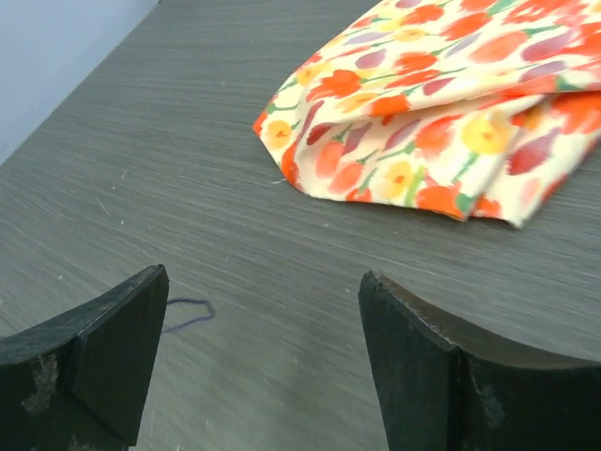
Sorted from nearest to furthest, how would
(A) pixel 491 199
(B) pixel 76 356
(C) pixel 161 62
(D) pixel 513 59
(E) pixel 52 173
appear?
(B) pixel 76 356 → (A) pixel 491 199 → (D) pixel 513 59 → (E) pixel 52 173 → (C) pixel 161 62

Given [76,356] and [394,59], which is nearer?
[76,356]

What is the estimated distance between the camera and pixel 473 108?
0.847ft

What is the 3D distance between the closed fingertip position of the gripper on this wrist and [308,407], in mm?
110

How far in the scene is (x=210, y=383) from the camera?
247mm

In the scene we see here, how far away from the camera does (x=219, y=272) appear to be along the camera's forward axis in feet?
0.968

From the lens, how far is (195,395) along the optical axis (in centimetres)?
24.6

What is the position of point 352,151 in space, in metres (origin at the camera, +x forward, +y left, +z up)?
(0.302, -0.037, 0.054)

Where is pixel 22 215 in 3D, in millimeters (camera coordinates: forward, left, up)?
(426, 310, 11)

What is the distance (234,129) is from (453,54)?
0.196 metres

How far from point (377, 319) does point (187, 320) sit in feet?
0.612

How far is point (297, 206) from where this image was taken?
1.006 ft

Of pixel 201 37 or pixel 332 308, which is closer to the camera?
pixel 332 308

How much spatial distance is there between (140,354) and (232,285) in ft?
0.546

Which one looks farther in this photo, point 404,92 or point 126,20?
point 126,20

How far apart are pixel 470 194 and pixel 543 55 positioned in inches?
3.99

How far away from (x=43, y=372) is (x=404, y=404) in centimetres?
8.3

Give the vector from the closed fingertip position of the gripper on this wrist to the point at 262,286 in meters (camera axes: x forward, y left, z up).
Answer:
(0.128, 0.012, -0.021)

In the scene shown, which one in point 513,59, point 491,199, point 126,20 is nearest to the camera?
point 491,199

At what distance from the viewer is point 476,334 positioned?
9.1cm

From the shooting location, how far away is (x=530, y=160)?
0.244 meters

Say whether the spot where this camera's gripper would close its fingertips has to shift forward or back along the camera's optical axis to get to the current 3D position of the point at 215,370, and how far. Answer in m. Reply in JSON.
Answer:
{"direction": "forward", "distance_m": 0.103}

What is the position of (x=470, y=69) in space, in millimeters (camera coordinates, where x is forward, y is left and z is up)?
(270, -109, 100)

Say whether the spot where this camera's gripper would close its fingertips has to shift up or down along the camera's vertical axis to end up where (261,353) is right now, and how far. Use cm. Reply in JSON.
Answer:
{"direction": "down", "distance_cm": 5.9}

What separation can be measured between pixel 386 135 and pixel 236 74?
0.222 metres

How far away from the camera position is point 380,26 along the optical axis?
0.368m

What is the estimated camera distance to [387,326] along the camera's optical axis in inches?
4.66
